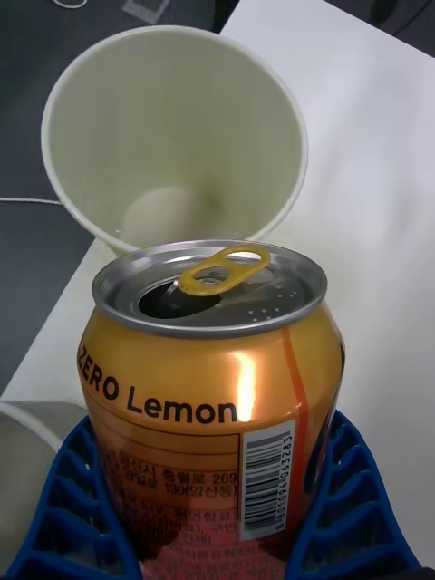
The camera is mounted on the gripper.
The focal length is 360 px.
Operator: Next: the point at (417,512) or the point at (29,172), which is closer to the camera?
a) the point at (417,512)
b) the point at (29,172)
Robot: a
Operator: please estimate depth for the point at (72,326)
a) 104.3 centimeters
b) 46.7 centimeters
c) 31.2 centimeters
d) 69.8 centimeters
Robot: b
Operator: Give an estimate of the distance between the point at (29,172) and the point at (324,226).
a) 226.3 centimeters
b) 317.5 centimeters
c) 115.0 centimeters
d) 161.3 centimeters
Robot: c
